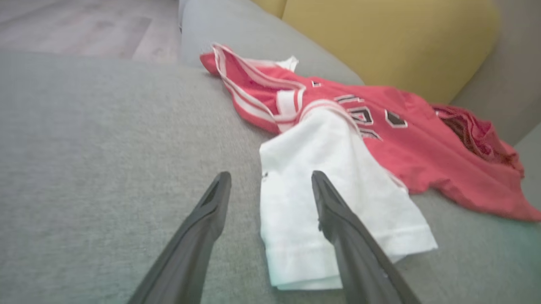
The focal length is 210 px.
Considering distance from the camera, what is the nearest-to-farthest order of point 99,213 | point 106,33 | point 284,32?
point 99,213
point 284,32
point 106,33

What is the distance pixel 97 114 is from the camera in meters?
0.150

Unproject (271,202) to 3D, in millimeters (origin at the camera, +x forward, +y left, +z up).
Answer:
(122, 0, -24)

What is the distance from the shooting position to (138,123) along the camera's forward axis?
15.5cm

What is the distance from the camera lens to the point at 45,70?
0.578ft

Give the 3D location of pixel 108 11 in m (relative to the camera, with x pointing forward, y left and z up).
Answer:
(1.426, 1.182, 1.100)

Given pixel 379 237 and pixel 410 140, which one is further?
pixel 410 140

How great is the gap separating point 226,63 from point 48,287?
0.799ft

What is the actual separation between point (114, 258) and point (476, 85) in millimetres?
1021

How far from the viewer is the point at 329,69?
0.595 metres

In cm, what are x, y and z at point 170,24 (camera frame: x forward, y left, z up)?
(154.0, 76.9, 105.1)

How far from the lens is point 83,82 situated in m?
0.176

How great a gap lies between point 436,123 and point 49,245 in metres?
0.431

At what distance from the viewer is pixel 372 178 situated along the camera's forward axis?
142mm

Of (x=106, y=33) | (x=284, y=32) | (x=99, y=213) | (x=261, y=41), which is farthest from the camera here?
(x=106, y=33)

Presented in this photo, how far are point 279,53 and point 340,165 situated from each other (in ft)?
1.617

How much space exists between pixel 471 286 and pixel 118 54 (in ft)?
4.610

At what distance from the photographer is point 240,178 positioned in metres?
0.144

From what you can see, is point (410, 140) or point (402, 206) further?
point (410, 140)

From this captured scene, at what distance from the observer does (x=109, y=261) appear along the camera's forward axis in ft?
0.294

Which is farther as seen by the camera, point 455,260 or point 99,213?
point 455,260

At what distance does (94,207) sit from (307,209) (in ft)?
0.370

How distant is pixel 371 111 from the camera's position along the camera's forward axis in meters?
0.257
